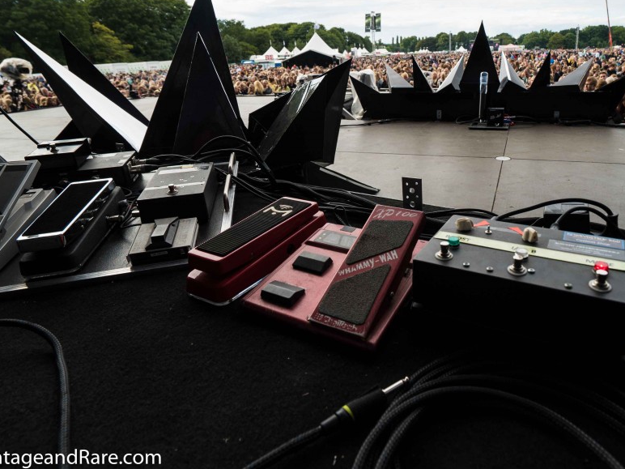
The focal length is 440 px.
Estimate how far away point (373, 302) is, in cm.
41.5
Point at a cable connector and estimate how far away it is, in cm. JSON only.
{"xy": [362, 408], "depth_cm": 35.4}
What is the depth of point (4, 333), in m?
0.474
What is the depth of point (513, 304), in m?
0.379
